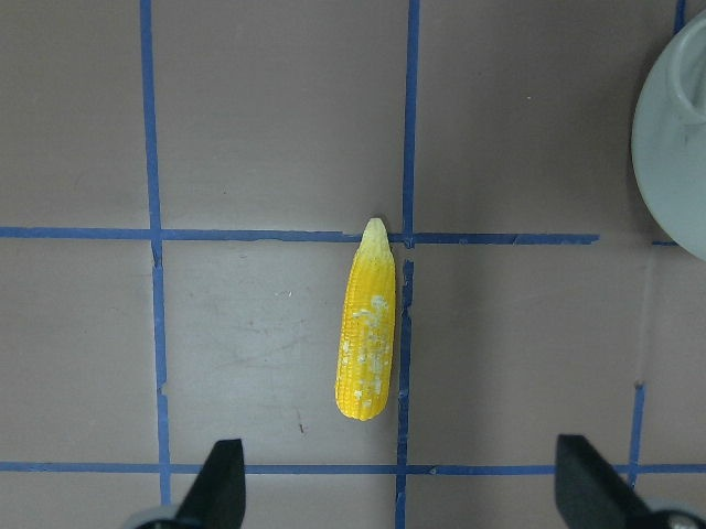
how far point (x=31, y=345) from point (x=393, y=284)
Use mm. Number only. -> 355
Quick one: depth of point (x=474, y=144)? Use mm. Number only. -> 476
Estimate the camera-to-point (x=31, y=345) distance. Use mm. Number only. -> 495
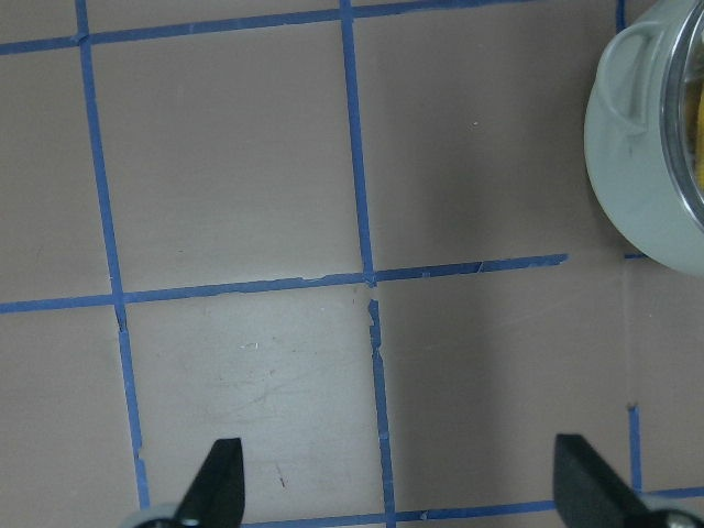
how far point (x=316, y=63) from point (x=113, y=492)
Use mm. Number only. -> 456
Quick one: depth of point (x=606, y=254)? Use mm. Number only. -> 472
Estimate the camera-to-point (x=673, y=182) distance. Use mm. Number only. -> 335
